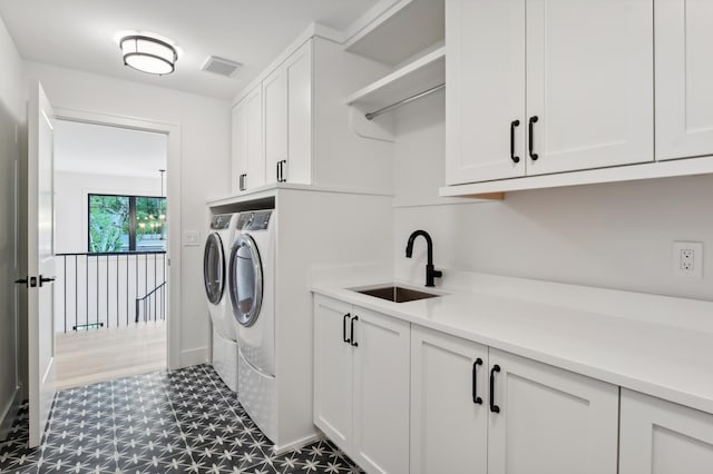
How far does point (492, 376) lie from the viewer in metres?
1.12

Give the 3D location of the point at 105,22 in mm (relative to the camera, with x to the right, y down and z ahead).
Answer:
(-1466, -1252, 2152)

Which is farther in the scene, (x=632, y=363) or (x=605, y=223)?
(x=605, y=223)

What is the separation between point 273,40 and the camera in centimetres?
236

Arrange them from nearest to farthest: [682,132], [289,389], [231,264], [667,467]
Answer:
[667,467], [682,132], [289,389], [231,264]

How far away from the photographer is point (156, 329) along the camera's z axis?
4367 millimetres

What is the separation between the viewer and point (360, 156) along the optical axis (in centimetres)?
233

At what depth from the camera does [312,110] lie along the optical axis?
2.17 meters

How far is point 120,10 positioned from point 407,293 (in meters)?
2.26

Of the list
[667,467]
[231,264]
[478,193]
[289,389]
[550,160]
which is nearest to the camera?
[667,467]

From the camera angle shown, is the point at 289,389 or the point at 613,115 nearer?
the point at 613,115

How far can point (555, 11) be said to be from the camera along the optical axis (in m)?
1.21

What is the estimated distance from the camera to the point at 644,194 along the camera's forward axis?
1.31 metres

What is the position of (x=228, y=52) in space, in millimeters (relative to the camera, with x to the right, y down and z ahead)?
(-868, -1255, 2510)

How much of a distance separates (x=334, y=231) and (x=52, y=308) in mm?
2073

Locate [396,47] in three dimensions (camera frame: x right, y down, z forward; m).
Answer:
(0.24, -1.15, 2.24)

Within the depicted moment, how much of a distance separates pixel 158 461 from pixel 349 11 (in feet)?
8.46

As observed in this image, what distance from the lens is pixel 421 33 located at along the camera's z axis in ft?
6.82

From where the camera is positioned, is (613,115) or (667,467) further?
(613,115)

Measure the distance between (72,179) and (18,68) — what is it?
5838 millimetres

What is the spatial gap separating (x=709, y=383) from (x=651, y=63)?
2.68ft

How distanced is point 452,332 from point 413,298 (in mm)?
947

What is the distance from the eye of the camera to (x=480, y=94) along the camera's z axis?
4.77 feet
